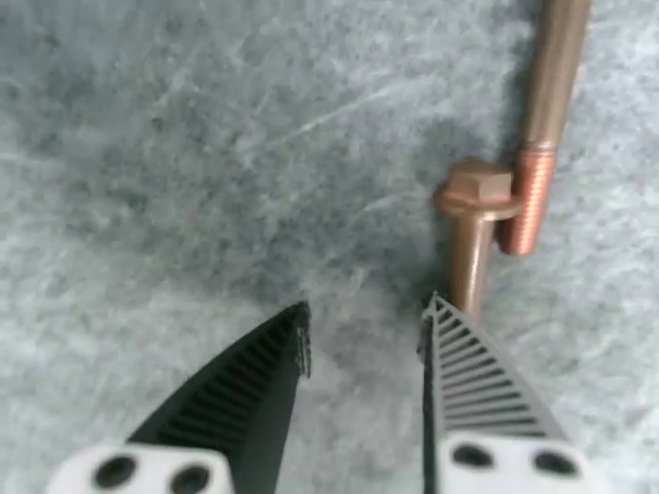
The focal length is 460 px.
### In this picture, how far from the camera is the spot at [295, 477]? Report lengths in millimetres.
146 mm

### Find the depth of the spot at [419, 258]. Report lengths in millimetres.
127 mm

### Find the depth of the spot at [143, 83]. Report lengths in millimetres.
109 mm

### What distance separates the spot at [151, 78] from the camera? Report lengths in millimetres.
109 mm

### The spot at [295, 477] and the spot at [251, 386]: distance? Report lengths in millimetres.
66 mm

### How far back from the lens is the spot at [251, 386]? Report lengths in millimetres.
96 mm

